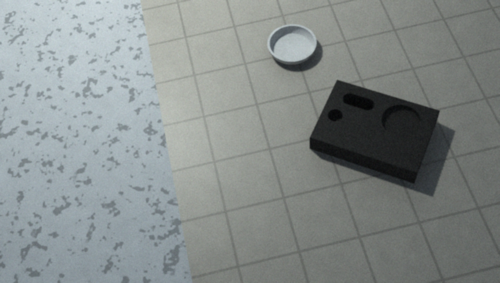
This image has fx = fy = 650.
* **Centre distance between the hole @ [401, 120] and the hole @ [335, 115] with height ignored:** 0.064 m
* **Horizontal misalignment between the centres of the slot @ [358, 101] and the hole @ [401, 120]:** 0.046 m
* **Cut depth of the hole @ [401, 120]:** 0.006 m
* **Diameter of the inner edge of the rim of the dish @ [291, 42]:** 0.049 m
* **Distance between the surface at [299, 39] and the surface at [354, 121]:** 0.136 m
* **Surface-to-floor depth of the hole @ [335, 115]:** 0.010 m
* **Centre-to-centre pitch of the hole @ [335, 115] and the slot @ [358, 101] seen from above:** 0.029 m
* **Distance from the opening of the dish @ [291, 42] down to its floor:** 0.009 m
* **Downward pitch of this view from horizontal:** 57°
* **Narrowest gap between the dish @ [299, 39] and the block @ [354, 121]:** 0.048 m
